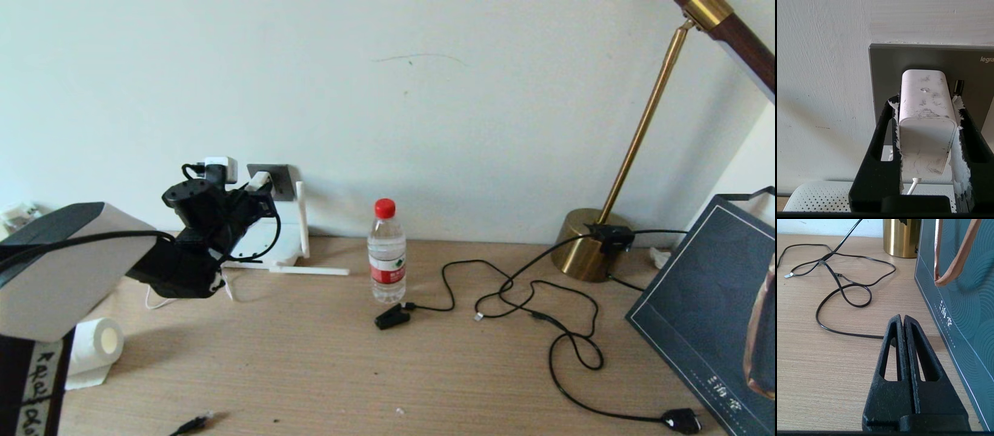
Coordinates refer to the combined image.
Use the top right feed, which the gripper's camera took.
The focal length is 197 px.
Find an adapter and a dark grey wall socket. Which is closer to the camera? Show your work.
Adapter: at (924, 120), depth: about 10.0 cm
Dark grey wall socket: at (937, 60), depth: about 13.4 cm
Depths: 10.0 < 13.4
Closer: adapter
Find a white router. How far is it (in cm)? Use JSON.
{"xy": [812, 197], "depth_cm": 21.2}
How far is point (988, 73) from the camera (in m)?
0.14
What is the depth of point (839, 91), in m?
0.16
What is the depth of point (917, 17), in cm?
12.6
